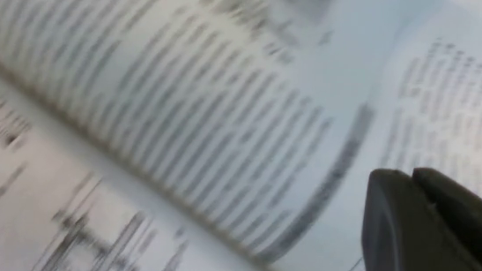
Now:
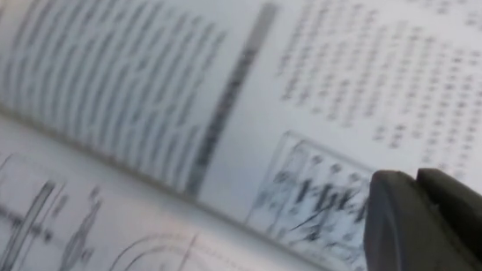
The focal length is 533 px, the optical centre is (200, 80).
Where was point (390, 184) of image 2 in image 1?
on the gripper
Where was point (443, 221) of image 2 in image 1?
on the gripper
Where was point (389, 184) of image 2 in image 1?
on the gripper
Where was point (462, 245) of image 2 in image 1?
on the gripper
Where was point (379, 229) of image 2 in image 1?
on the gripper
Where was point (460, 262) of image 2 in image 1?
on the gripper
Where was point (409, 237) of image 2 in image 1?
on the gripper
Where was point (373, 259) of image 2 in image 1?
on the gripper
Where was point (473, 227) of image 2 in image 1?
on the gripper
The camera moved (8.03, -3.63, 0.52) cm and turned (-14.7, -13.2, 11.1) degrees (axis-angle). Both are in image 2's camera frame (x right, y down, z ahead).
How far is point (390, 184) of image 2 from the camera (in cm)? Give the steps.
In image 1: it moves with the camera, so can't triangulate
Estimated depth ≈ 10.1 cm
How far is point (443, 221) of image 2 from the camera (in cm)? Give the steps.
In image 1: it moves with the camera, so can't triangulate
Estimated depth ≈ 8.4 cm
